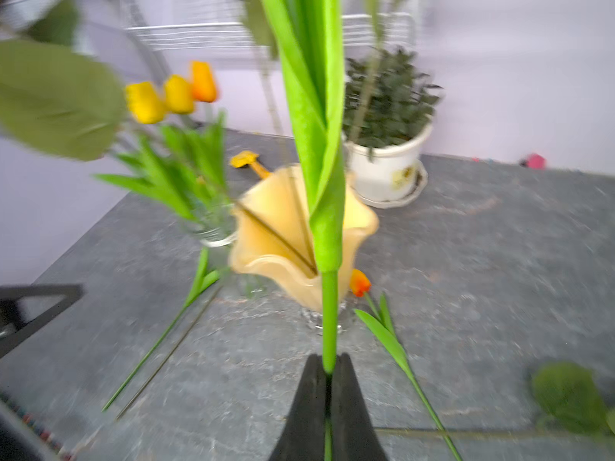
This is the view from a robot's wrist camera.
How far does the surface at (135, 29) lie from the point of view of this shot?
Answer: approximately 27.8 in
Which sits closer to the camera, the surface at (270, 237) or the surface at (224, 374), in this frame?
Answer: the surface at (270, 237)
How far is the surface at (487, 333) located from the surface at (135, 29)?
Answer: approximately 40.0 in
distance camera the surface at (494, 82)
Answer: approximately 17.8 in
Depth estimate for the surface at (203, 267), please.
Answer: approximately 20.0 in
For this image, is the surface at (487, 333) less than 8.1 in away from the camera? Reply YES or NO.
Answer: NO
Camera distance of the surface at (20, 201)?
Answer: approximately 24.2 in
